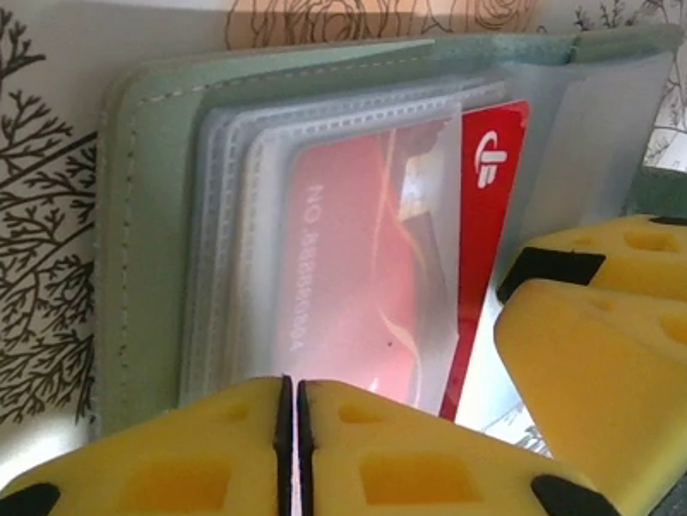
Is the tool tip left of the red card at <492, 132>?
yes

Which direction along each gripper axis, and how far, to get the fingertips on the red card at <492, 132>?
right 0.033 m, up 0.028 m, forward 0.033 m

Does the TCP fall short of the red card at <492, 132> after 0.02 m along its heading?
yes

